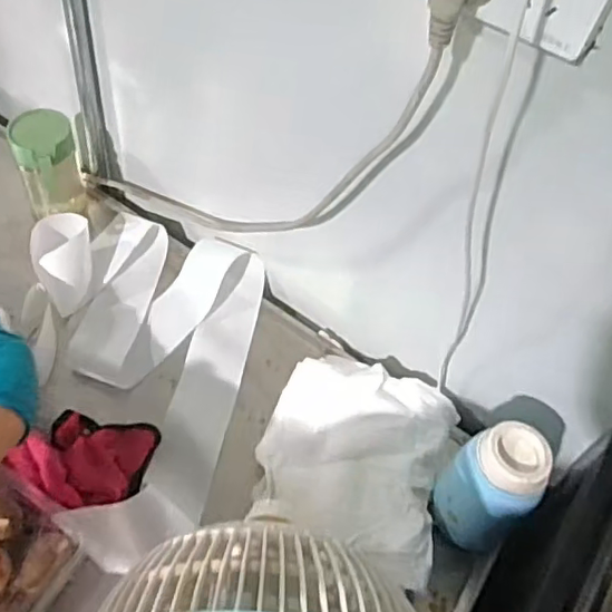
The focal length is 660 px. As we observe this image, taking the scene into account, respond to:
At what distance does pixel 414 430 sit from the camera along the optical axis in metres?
0.639

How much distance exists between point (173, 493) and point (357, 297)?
10.81 inches

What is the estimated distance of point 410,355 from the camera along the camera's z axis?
2.304ft

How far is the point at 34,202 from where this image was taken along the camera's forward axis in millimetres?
769

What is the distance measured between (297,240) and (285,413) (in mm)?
189

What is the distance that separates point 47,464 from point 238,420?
185 millimetres

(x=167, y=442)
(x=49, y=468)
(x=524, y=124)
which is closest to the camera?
(x=524, y=124)

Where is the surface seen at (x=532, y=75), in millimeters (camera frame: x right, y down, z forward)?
(144, -148, 417)

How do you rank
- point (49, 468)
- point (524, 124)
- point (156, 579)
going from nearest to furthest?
1. point (156, 579)
2. point (524, 124)
3. point (49, 468)

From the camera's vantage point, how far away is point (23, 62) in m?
0.776

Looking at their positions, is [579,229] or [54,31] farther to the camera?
[54,31]

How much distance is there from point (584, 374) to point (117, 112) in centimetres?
56.1

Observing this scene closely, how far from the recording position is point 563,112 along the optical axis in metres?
0.421

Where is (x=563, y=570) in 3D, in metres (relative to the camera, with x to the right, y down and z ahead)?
(0.180, 0.184, 0.489)

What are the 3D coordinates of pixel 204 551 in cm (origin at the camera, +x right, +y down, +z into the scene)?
(-5.9, 14.0, 38.6)

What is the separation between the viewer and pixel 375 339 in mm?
729

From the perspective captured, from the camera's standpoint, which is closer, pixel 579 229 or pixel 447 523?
pixel 579 229

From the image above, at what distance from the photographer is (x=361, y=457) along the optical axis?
0.633m

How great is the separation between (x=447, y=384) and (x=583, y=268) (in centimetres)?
22.1

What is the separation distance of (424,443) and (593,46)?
38.3 centimetres

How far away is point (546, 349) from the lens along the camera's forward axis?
58.0cm

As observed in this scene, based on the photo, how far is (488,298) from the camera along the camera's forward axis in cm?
57.2
